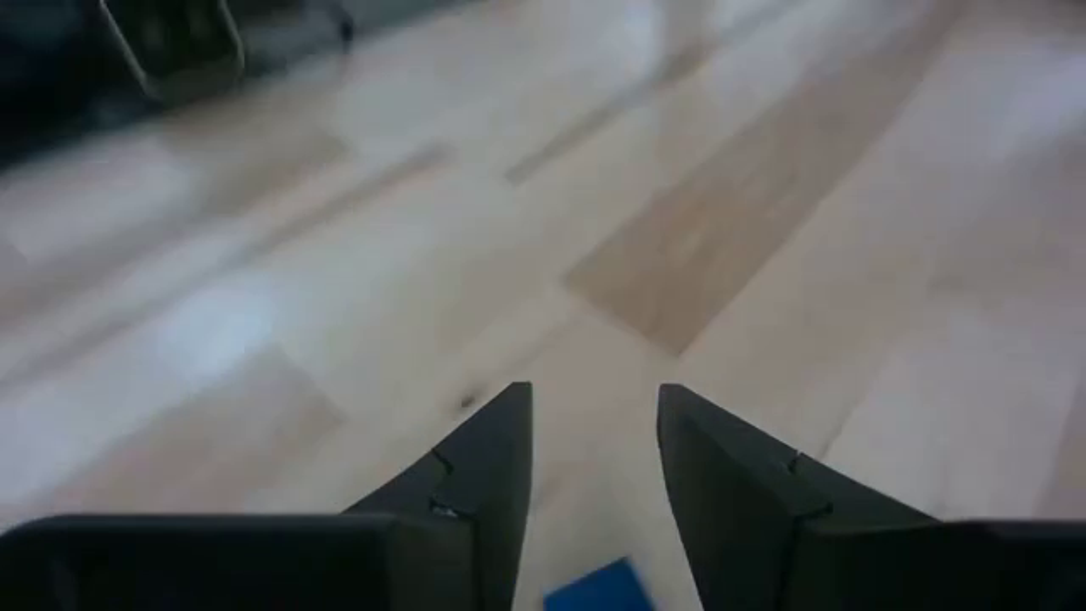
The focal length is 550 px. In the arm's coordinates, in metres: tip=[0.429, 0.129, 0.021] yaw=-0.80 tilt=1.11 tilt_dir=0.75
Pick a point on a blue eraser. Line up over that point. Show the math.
Blue eraser: at (604, 584)
Going straight down, the gripper lands at: (580, 485)
Error right in the picture ≈ 0.005 m
Error up in the picture ≈ -0.023 m
Picture right, in the arm's axes = (cos(yaw), sin(yaw)) = (cos(-0.80), sin(-0.80)) = (0.697, -0.717)
Picture up, in the arm's axes = (-sin(yaw), cos(yaw)) = (0.717, 0.697)
Move = error right * picture right + error up * picture up = 0.005 * (0.697, -0.717) + (-0.023) * (0.717, 0.697) = (-0.013, -0.020) m
Goal = tip + move = (0.429, 0.129) + (-0.013, -0.020) = (0.416, 0.109) m
Length of the move = sqrt((-0.013)^2 + (-0.020)^2) = 0.024 m
Lined up before moving (within 0.02 m)? 0.024 >= 0.02, so no
